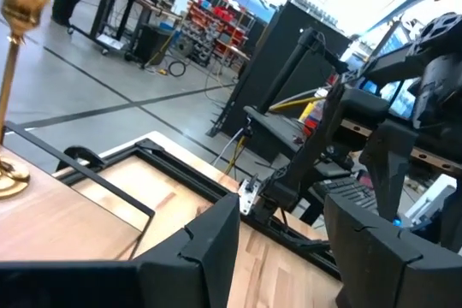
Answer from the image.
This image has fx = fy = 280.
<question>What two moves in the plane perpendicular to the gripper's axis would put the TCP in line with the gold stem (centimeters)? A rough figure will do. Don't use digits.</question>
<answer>Twenty-one centimetres left, seven centimetres up</answer>
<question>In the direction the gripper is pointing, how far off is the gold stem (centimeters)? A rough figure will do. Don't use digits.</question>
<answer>Fifteen centimetres</answer>
